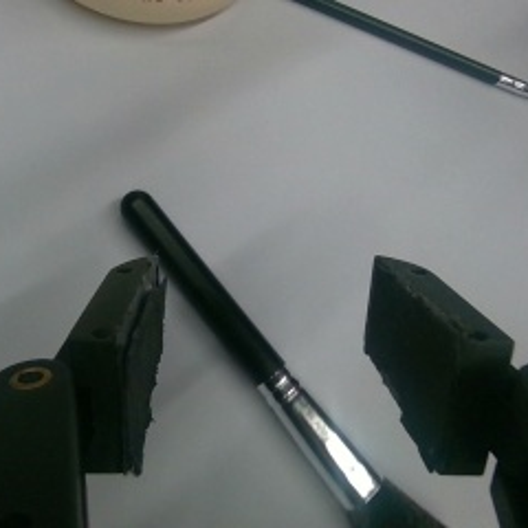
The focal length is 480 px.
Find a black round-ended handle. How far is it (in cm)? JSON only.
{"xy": [229, 322], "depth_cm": 14.9}
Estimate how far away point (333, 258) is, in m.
0.170
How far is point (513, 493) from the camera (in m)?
0.064
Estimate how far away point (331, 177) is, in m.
0.181
